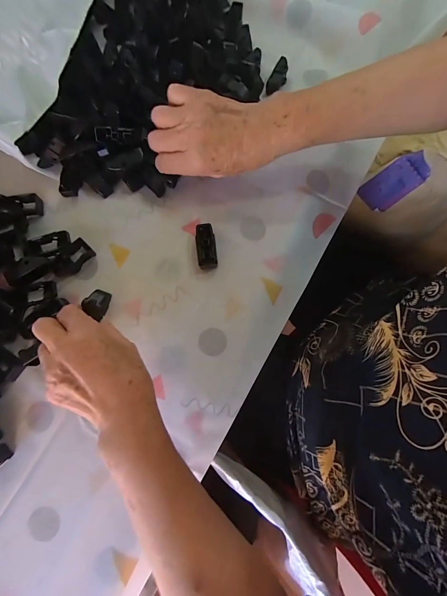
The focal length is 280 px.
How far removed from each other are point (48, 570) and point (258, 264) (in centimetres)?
38.0

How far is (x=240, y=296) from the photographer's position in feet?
1.102

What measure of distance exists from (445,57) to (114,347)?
383 millimetres

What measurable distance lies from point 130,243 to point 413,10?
50.2 centimetres

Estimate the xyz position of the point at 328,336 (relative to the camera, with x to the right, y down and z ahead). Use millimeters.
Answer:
(134, 49, 357)

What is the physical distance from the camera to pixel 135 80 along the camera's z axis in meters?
0.334

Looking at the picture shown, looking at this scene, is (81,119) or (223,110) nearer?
(223,110)

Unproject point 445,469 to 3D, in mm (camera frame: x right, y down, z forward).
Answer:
(146, 113, 185)

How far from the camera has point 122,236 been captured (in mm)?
344

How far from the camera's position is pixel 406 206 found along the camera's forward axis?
383 mm

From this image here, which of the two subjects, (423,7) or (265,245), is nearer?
(265,245)

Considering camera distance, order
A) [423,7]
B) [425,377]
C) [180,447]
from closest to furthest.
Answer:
[425,377]
[180,447]
[423,7]

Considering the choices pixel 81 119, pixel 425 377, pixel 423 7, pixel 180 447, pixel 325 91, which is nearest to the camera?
pixel 425 377

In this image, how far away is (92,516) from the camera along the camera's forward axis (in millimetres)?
286

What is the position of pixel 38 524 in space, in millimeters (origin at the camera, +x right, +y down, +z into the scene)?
(-188, 230, 286)

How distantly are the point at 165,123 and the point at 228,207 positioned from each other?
112 mm

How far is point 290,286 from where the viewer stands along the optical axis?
0.337 m

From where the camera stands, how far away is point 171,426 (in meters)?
0.301

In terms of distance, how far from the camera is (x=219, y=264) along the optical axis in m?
0.338

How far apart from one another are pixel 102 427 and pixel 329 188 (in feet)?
1.192

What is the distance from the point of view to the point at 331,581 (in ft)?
1.050

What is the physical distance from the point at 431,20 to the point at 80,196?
0.537m

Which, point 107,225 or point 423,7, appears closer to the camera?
point 107,225
